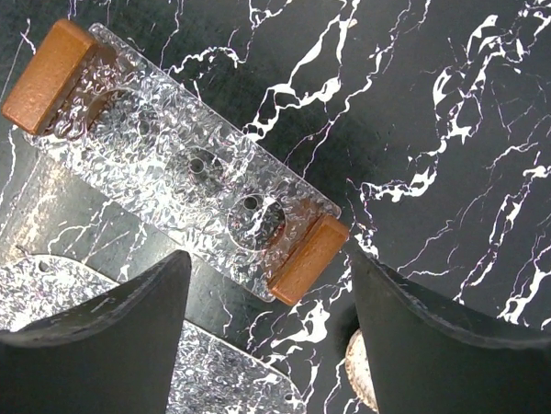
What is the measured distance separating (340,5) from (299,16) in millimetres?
31

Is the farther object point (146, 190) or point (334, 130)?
point (334, 130)

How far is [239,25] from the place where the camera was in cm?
25.6

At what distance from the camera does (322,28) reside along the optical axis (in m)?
0.262

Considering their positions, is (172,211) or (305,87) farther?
(305,87)

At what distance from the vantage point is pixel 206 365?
0.995ft

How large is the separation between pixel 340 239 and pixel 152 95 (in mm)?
133

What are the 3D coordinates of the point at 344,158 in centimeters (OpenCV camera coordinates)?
(5.4, -3.8, 28.3)

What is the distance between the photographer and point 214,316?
11.71 inches

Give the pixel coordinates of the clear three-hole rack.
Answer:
(181,163)

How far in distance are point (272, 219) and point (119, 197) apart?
0.089 m

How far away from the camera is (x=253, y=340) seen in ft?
1.003

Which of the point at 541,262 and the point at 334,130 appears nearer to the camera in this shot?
the point at 334,130

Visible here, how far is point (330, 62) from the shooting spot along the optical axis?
26.8 cm

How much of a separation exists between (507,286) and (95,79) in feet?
1.185

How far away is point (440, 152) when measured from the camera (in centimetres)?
29.0

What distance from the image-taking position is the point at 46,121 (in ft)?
0.612

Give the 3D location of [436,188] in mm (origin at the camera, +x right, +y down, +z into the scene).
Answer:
(133, -16, 296)
